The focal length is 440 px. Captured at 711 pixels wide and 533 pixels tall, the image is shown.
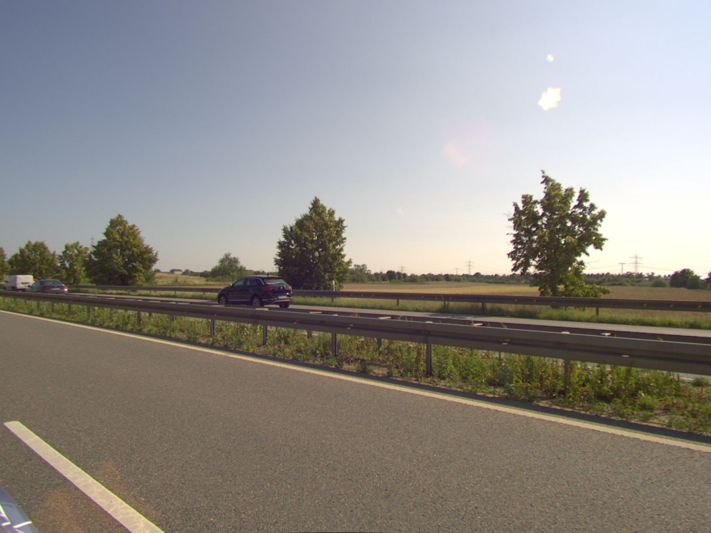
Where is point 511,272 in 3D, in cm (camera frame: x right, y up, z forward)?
(705, -25, 2044)

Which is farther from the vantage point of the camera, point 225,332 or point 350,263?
point 350,263

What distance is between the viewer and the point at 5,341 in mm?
9951

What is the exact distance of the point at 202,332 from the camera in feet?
37.5

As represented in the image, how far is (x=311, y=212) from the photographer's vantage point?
30.4 metres

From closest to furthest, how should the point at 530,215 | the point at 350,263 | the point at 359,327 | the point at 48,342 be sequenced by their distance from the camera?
the point at 359,327, the point at 48,342, the point at 530,215, the point at 350,263

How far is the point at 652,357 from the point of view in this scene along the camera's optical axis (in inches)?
190

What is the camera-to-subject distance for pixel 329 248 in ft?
92.2

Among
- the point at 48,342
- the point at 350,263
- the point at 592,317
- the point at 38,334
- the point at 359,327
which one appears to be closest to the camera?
the point at 359,327

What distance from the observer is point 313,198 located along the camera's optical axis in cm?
3052

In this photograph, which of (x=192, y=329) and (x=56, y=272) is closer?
(x=192, y=329)

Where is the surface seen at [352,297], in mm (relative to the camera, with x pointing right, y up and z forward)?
(-171, -1466, 21684)

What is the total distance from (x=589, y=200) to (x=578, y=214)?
0.76 metres

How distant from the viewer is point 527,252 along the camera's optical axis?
798 inches

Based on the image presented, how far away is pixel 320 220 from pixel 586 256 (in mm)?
15999

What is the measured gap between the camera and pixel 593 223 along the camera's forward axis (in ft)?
61.2

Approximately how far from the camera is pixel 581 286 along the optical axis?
19.4 m

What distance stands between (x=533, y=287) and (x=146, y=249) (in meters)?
40.7

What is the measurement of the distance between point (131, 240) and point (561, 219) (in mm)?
41526

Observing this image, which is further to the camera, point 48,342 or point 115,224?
point 115,224

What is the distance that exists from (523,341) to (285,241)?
82.5 feet

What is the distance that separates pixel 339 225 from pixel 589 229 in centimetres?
1543

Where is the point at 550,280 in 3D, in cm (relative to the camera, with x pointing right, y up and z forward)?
(819, -60, 1903)
